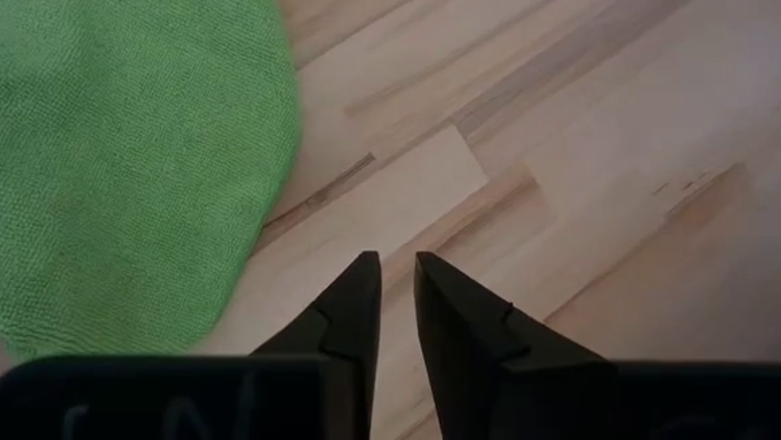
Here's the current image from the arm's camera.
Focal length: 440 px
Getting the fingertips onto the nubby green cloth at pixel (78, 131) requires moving 6 in left, 1 in up and 4 in forward.
